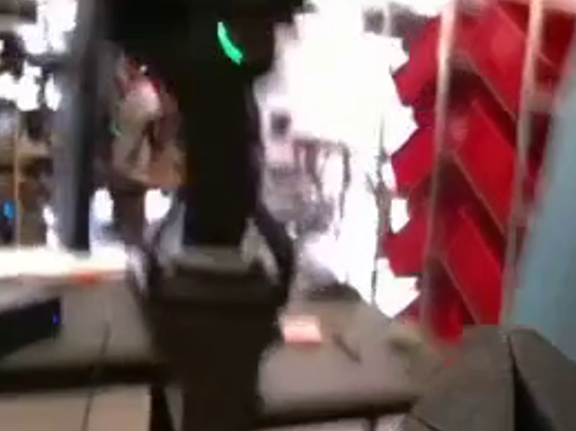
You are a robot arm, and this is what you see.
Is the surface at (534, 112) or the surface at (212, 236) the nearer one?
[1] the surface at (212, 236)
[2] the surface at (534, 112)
1
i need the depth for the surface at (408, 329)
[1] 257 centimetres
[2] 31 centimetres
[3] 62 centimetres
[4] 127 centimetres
4
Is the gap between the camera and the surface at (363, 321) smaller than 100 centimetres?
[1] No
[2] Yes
1
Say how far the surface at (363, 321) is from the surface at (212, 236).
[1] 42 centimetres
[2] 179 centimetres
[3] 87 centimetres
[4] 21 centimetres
3
